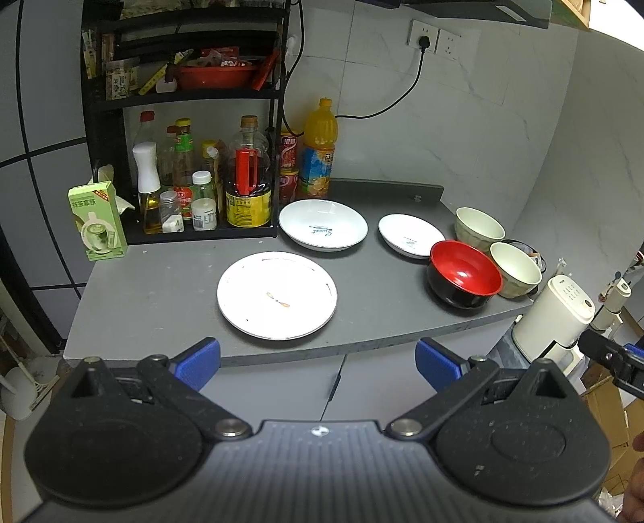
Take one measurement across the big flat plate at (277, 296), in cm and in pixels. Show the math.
True size ≈ 19.9 cm
Opposite edges: (216, 296), (337, 296)
Size in pixels = 337 - 216 = 121 px
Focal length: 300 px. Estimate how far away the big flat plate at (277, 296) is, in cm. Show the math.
Depth = focal length · true size / size in pixels = 300 · 19.9 / 121 = 49.3 cm
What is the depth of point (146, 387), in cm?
7.7
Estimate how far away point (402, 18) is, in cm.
54.8
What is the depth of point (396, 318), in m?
0.522
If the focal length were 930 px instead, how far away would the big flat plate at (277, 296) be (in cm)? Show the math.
Depth = focal length · true size / size in pixels = 930 · 19.9 / 121 = 153.0 cm
